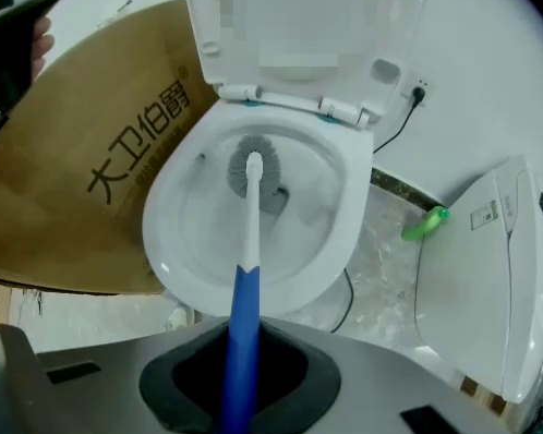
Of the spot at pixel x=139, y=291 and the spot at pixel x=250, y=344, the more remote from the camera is the spot at pixel x=139, y=291.
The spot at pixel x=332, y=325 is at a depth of 18.6 inches.
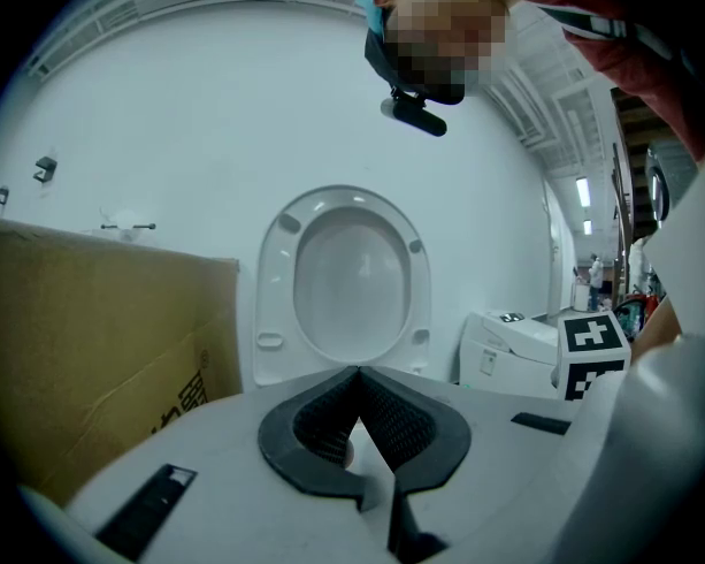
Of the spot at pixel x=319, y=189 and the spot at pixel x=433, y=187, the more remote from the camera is the spot at pixel x=433, y=187.
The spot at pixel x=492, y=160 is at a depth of 35.6 inches.
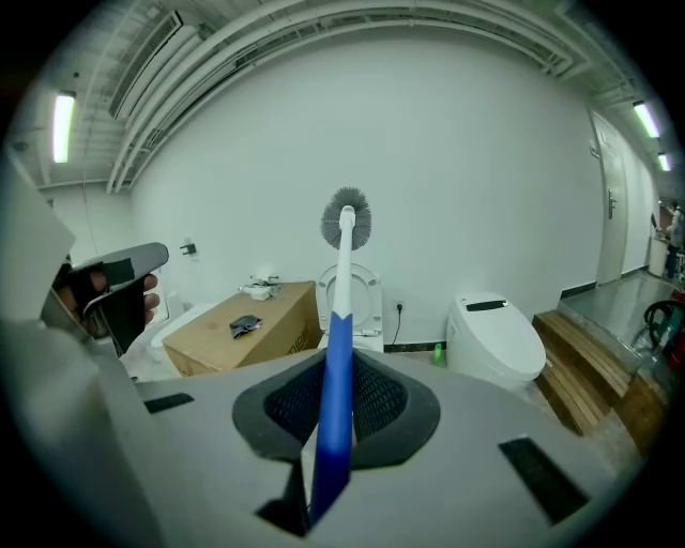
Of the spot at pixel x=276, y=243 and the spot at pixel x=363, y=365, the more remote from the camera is the spot at pixel x=276, y=243.
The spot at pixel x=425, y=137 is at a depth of 29.0 inches.
